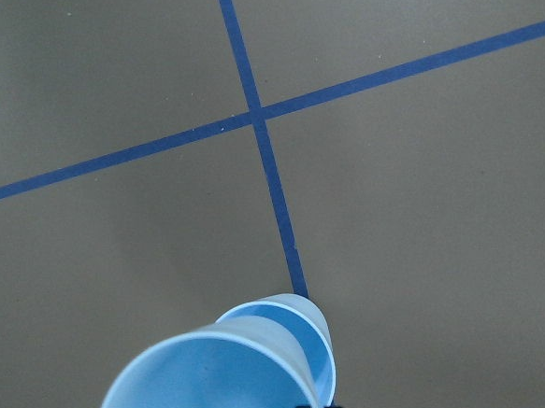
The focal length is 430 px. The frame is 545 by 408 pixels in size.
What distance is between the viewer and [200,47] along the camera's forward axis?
0.338 metres

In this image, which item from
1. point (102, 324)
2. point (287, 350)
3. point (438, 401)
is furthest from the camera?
point (102, 324)

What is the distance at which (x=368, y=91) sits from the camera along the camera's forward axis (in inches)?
12.27

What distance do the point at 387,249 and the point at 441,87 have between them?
0.399ft

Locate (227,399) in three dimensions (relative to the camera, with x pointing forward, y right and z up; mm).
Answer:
(230, -24, -103)

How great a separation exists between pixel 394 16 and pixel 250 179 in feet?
0.524

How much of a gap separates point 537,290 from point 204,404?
0.749 ft

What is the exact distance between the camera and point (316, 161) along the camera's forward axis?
0.318 m

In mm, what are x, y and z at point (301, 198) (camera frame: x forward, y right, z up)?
(320, 22, 4)

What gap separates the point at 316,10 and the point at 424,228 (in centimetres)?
17.9

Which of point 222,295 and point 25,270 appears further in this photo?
point 25,270

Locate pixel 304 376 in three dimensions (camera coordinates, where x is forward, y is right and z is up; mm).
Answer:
(188, 14, -75)

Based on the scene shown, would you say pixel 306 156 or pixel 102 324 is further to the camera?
pixel 102 324

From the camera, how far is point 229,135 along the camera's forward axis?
13.06 inches

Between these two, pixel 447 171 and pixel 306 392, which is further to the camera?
pixel 447 171

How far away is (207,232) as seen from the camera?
1.096 feet

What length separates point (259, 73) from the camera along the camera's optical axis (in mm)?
328

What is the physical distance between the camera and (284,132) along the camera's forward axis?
324 mm

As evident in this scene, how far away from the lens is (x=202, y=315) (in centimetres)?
33.3

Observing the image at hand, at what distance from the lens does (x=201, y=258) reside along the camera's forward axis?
33.5 centimetres

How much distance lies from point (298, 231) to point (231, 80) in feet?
0.416

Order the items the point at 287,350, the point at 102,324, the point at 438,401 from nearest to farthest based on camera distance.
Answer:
the point at 287,350
the point at 438,401
the point at 102,324

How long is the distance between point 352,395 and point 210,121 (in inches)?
9.01
